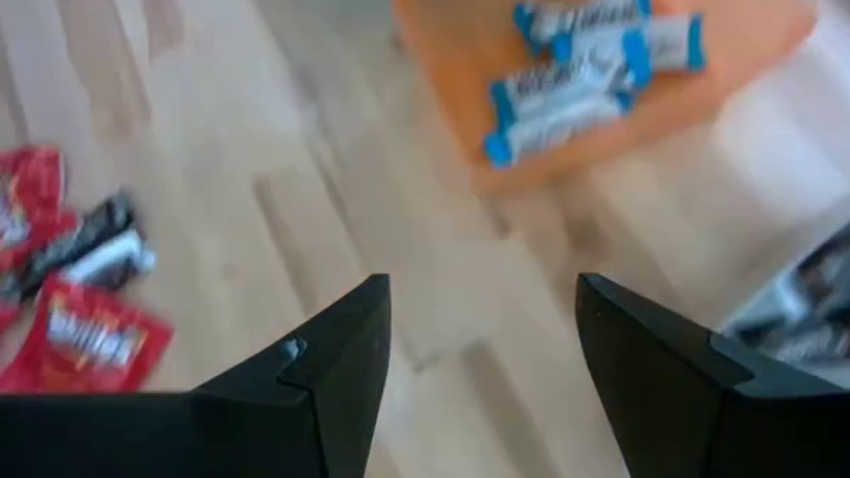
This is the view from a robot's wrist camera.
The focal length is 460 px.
what's the forward distance to the orange tray at pixel column 451, row 2 from the fingertips along the tool axis
[A] 9.4 cm
[B] 20.4 cm
B
what's the forward distance to the red packet at pixel column 95, row 342 from the fingertips along the tool axis
[A] 9.0 cm
[B] 12.8 cm
B
Which direction and how far sideways to align the fingertips with the orange tray at pixel column 451, row 2?
Left: 1.1 cm
In the wrist view, how should the gripper be shifted to sit in line with the red packet at pixel column 95, row 342?
[A] left: 21.9 cm, down: 10.5 cm
[B] right: 21.9 cm, up: 10.5 cm
[C] right: 21.9 cm, down: 10.5 cm
[D] left: 21.9 cm, up: 10.5 cm
A
To aim the TCP right at the orange tray at pixel column 451, row 2, is that up or down in the image?
[A] down
[B] up
B
